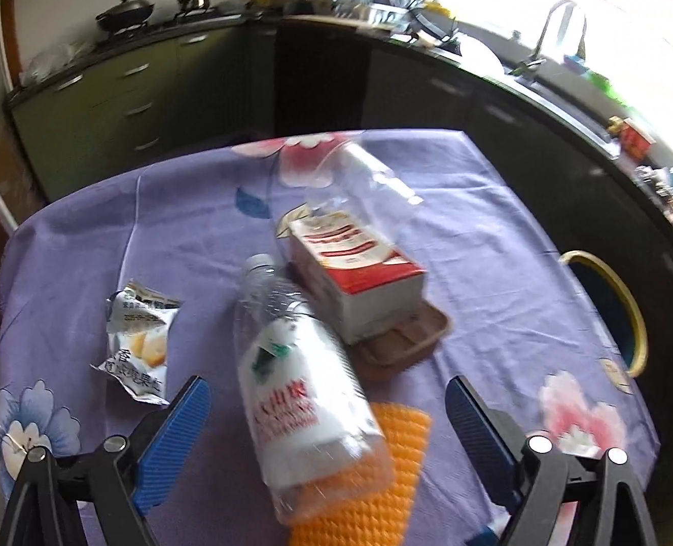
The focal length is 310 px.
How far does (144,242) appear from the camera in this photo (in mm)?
255

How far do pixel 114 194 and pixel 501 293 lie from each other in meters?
0.413

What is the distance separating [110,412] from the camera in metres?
0.159

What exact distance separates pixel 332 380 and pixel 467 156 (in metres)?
0.399

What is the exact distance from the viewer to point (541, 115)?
0.568 m

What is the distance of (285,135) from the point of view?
1.507 meters

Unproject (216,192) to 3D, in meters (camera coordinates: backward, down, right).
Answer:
(-0.305, -0.087, -0.126)

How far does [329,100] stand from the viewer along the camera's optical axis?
1.133 m

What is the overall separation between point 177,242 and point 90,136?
1486 millimetres

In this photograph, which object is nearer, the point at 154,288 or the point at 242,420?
the point at 242,420

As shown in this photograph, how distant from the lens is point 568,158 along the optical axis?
56.5cm

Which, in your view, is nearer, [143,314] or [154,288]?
[143,314]

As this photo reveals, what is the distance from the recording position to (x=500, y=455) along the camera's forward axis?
0.206 ft

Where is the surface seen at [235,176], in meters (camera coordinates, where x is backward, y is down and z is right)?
(-0.317, -0.107, -0.109)

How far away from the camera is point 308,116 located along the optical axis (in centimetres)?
129.1

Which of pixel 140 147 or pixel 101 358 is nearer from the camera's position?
pixel 101 358

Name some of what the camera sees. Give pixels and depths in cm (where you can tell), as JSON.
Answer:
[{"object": "purple flowered table", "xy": [177, 218], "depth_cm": 27.9}, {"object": "brown tray", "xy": [400, 345], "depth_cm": 18.2}, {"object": "bin", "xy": [629, 310]}, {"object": "clear empty container", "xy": [359, 178]}, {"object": "orange foam net", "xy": [355, 537]}, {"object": "torn silver snack wrapper", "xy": [140, 340], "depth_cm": 17.1}]

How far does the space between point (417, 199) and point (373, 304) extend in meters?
0.130
